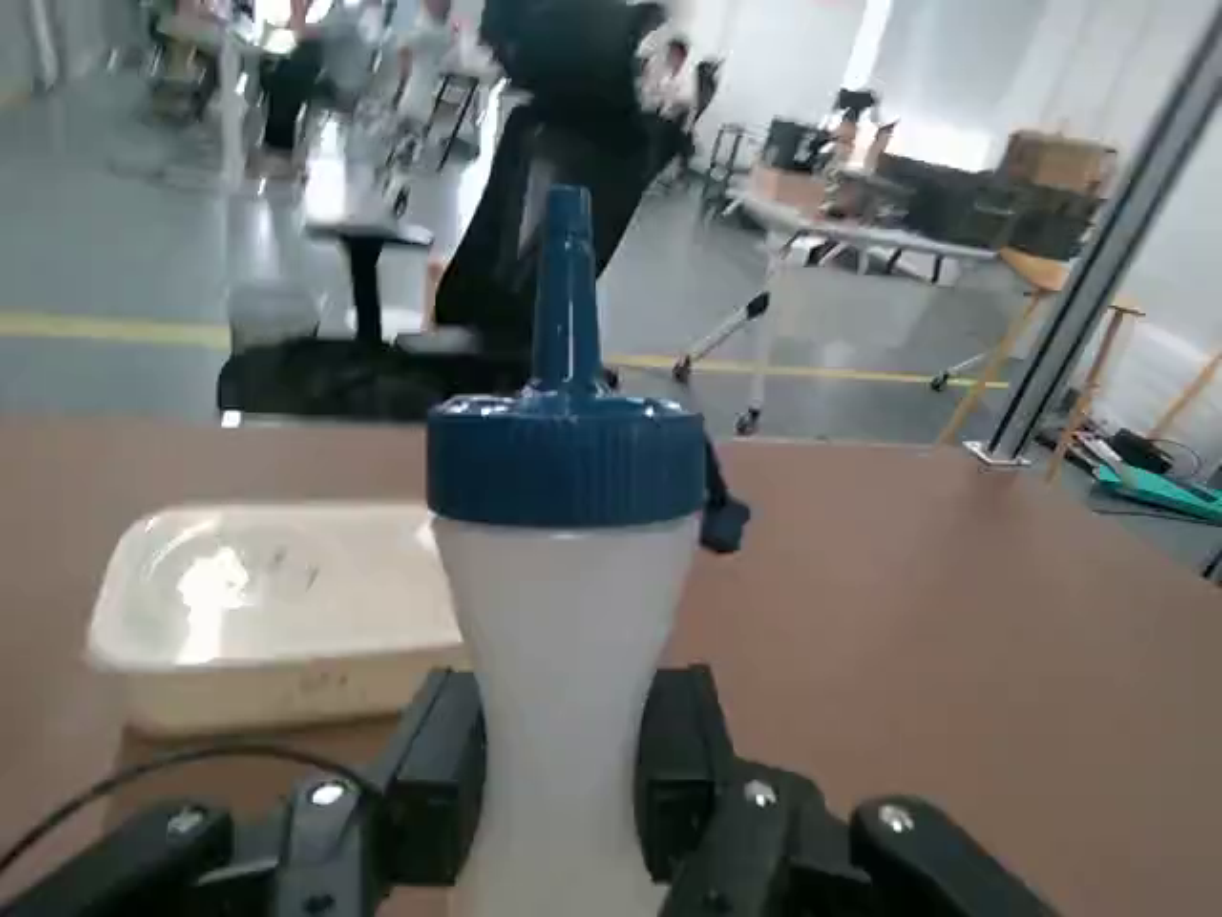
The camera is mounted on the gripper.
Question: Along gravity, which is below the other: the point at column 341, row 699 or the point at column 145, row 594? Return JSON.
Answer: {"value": "point at column 341, row 699"}

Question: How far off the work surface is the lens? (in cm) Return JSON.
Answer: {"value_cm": 33.7}

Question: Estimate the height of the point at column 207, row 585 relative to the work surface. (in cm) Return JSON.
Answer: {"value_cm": 6.6}

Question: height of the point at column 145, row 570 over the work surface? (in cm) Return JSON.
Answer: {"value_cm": 7.0}

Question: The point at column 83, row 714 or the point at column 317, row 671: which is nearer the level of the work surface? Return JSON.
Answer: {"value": "point at column 83, row 714"}

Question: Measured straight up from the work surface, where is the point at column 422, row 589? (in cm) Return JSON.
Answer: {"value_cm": 6.5}

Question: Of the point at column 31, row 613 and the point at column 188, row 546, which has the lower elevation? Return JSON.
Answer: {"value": "point at column 31, row 613"}

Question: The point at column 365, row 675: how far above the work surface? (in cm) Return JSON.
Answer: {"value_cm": 4.3}

